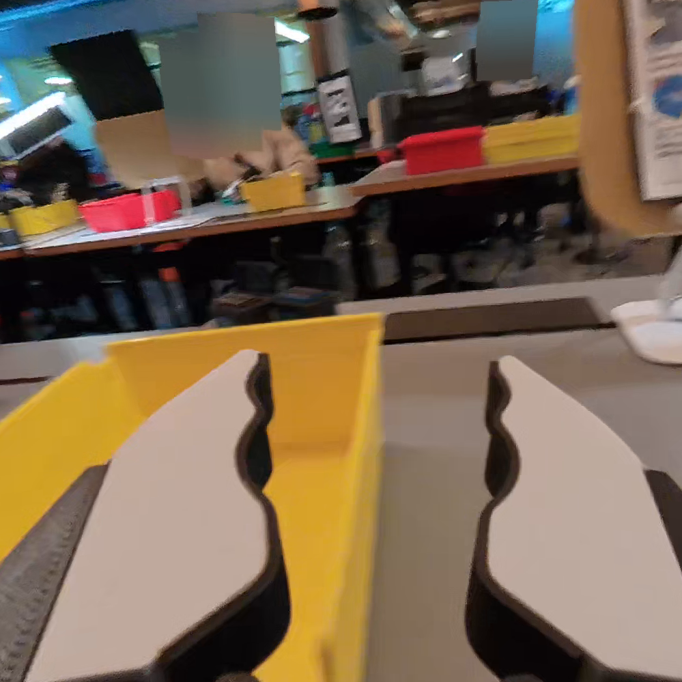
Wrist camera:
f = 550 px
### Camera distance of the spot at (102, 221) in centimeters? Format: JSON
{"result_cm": 219.4}

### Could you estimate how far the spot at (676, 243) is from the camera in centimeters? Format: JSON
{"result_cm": 211.5}

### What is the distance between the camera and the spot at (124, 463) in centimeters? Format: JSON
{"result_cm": 9.4}

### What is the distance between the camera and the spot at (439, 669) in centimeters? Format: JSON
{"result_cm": 23.6}

